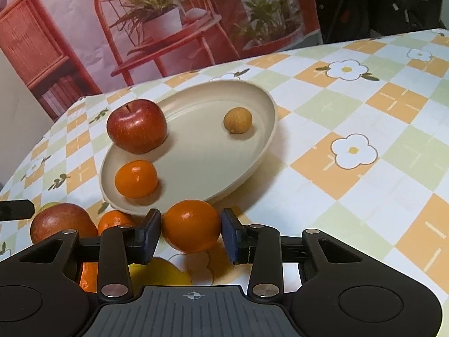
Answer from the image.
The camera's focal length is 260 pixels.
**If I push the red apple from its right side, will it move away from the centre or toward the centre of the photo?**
away from the centre

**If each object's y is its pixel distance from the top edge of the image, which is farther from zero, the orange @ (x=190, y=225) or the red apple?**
the orange

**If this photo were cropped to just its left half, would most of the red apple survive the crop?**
yes

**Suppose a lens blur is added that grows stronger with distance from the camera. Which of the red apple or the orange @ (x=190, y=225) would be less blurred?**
the orange

